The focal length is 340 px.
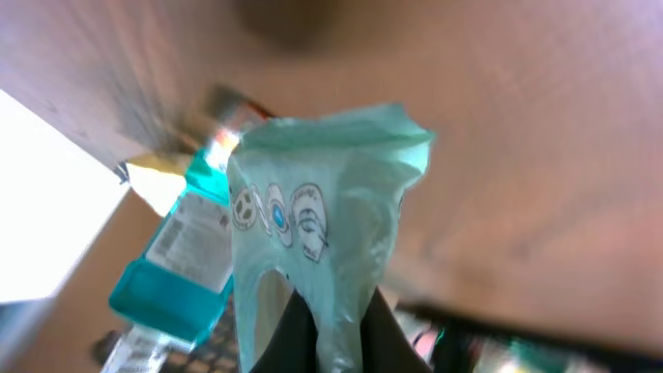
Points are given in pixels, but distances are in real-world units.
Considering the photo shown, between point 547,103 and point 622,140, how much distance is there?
2.6cm

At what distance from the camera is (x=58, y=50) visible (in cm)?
22.3

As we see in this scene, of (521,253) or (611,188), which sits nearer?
(611,188)

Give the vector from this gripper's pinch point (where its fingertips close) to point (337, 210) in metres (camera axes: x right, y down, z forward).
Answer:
(0.002, -0.029, -0.018)

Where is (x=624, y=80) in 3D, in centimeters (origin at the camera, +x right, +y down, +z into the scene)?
(7.3, -2.6, 8.3)

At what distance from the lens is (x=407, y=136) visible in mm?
85

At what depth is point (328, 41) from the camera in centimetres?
11.3

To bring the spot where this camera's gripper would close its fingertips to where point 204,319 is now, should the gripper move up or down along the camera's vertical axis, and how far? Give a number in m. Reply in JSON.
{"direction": "down", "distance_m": 0.055}

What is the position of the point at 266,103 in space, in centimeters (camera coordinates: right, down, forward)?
(-3.1, -4.2, 17.1)

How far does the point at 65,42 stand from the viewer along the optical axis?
0.677 ft

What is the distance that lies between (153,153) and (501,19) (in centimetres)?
41.4

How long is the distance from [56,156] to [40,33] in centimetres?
57.3

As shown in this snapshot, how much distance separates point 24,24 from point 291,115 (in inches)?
7.29

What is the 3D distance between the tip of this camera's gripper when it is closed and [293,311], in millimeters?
22

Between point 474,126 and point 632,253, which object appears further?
point 632,253

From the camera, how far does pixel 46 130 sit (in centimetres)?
59.8

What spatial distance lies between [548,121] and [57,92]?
16.48 inches

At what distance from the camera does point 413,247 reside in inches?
12.14

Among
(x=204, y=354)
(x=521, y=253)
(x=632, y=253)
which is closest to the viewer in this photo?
(x=632, y=253)

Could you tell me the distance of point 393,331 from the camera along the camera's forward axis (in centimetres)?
6.5

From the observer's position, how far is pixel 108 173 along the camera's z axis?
86.2cm

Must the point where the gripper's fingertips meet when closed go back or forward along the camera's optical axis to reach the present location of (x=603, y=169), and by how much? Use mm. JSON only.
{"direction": "forward", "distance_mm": 19}

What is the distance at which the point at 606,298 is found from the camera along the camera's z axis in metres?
0.227

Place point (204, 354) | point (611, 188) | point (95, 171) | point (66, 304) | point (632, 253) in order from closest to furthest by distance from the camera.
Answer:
point (611, 188), point (632, 253), point (204, 354), point (95, 171), point (66, 304)

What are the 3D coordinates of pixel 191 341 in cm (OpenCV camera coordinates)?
(-8.8, 10.0, 21.3)

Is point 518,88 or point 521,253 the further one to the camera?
point 521,253

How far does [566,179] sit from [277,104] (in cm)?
12.9
